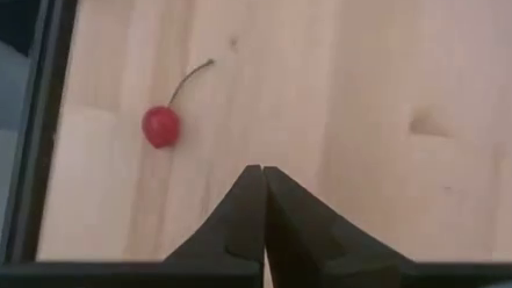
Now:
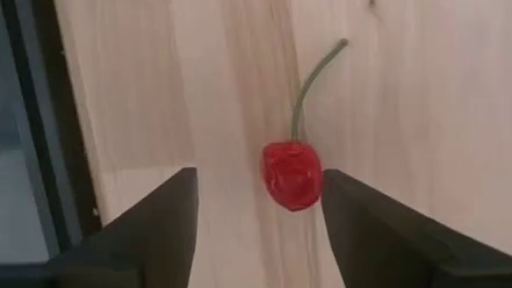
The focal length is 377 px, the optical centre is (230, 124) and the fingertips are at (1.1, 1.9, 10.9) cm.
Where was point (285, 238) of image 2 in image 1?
[152, 172]
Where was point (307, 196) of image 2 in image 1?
[164, 139]
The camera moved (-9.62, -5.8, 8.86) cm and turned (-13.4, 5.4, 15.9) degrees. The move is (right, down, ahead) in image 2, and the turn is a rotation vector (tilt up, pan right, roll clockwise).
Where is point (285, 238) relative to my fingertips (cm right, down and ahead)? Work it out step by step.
Same point in image 1: (152, 172)
Lens distortion: small
With the camera's turn undone = (152, 172) rotated by (13.4, -5.4, -15.9) degrees = (120, 109)
Parallax in x = 120 - 285 = -165 px
Pixels from centre = 120 - 230 = -110 px
Depth = (focal length · move right - pixels from centre · move ahead) / parallax = (377 · (-9.62) - (-110) · 8.86) / (-165) = (-3626.74 - (-974.6)) / (-165) = -2652.14 / (-165) = 16.1 cm
Right of the camera = (x - centre x) · depth / focal length = (285 - 230) · 16.1 / 377 = 2.3 cm
Down from the camera = (y - centre y) · depth / focal length = (238 - 124) · 16.1 / 377 = 4.9 cm
Offset = (right, down, depth) - fingertips = (2.3, 4.9, 16.1) - (1.1, 1.9, 10.9) = (1.2, 3.0, 5.2) cm
If I closed now, would that point be between the fingertips? no
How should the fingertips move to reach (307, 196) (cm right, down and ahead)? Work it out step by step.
Same point in image 1: (164, 139)
Lens distortion: small
With the camera's turn undone = (164, 139) rotated by (13.4, -5.4, -15.9) degrees = (120, 74)
Parallax in x = 120 - 307 = -187 px
Pixels from centre = 120 - 230 = -110 px
Depth = (focal length · move right - pixels from centre · move ahead) / parallax = (377 · (-9.62) - (-110) · 8.86) / (-187) = (-3626.74 - (-974.6)) / (-187) = -2652.14 / (-187) = 14.2 cm
Right of the camera = (x - centre x) · depth / focal length = (307 - 230) · 14.2 / 377 = 2.9 cm
Down from the camera = (y - centre y) · depth / focal length = (196 - 124) · 14.2 / 377 = 2.7 cm
Offset = (right, down, depth) - fingertips = (2.9, 2.7, 14.2) - (1.1, 1.9, 10.9) = (1.8, 0.8, 3.3) cm
If I closed now, would that point be between the fingertips? no
